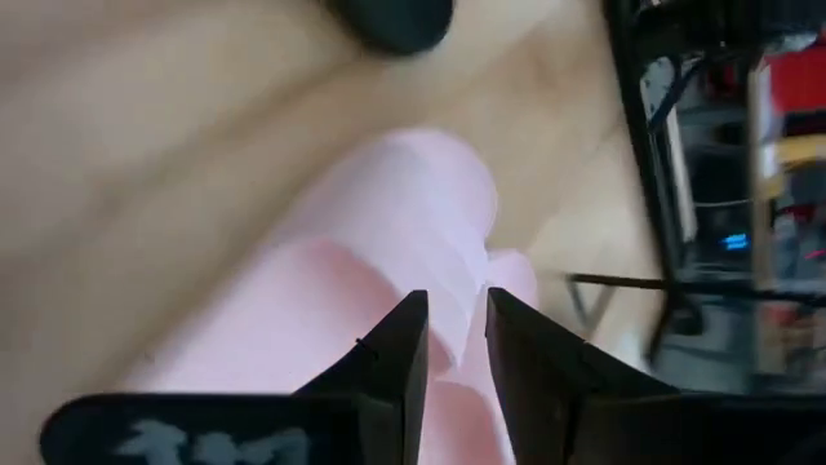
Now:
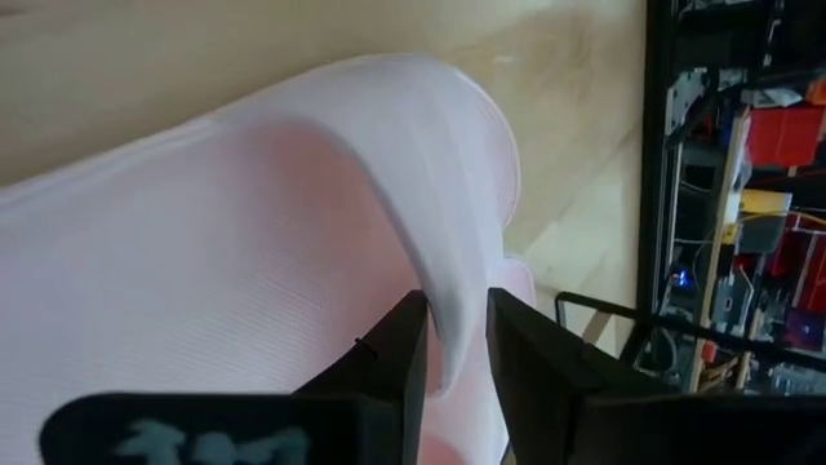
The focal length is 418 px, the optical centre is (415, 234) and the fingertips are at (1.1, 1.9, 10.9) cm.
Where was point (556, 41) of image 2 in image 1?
[521, 73]
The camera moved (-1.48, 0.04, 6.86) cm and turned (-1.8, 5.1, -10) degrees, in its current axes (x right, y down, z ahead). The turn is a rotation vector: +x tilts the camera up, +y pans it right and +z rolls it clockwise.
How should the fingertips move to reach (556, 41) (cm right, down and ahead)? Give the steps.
In image 1: (521, 73)
Lens distortion: small
Without the rotation = (521, 73) rotated by (1.8, -5.1, 10) degrees = (510, 79)
Shift in x = 510 - 556 = -46 px
Pixels from centre = 510 - 415 = 95 px
Depth = (focal length × move right - pixels from centre × move ahead) / shift = (418 × (-1.48) - 95 × 6.86) / (-46) = (-618.64 - 651.7) / (-46) = -1270.34 / (-46) = 27.6 cm
Right of the camera ≈ 9.4 cm
Down from the camera ≈ -12.9 cm
Offset = (right, down, depth) - fingertips = (9.4, -12.9, 27.6) - (1.1, 1.9, 10.9) = (8.3, -14.8, 16.7) cm
Between the fingers? no
